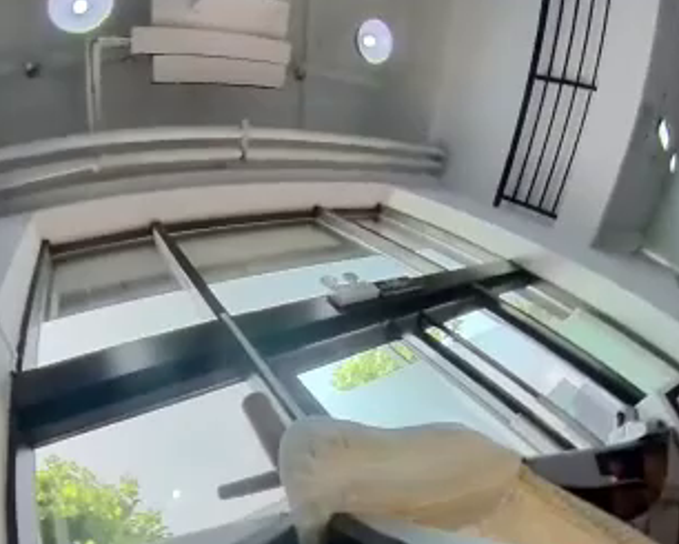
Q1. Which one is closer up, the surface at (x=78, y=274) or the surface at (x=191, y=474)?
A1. the surface at (x=191, y=474)

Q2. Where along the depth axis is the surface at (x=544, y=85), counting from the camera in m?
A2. 3.71 meters

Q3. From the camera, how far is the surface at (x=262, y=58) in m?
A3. 3.64 meters

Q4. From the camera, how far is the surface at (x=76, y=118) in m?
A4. 2.73 meters

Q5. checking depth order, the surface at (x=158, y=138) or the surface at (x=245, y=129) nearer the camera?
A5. the surface at (x=158, y=138)

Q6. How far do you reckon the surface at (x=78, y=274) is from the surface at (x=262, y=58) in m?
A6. 3.03 meters

